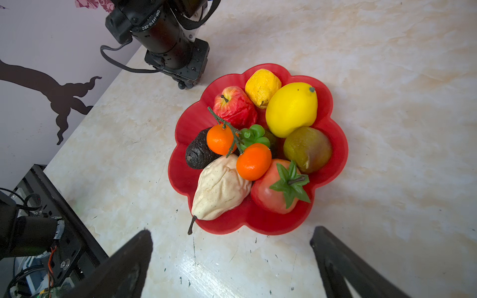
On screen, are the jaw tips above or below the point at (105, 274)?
Above
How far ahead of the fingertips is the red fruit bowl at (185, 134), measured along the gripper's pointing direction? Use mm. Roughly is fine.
211 mm
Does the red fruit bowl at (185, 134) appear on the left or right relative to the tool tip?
Left
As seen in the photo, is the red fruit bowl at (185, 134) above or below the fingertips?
Above
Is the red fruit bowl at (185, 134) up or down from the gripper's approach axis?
Down
